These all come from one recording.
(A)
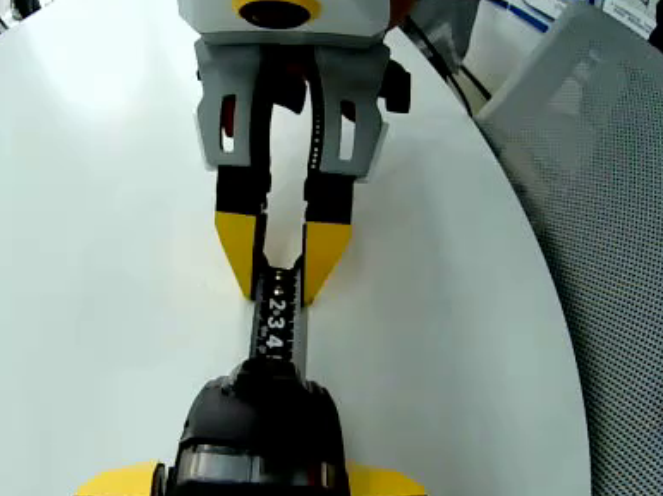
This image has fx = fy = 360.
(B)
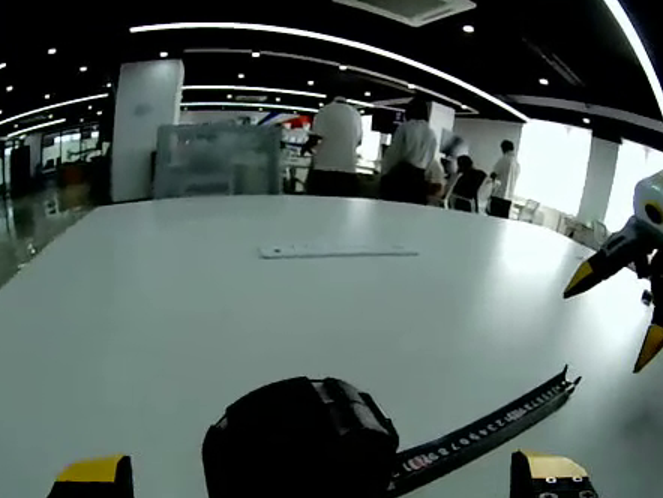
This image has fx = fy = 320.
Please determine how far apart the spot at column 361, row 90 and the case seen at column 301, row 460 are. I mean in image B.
692.7 cm.
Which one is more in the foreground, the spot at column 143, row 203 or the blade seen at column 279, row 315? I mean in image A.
The blade seen at column 279, row 315.
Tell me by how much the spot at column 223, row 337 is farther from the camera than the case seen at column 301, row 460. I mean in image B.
16.9 cm.
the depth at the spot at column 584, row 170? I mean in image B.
443.9 cm.
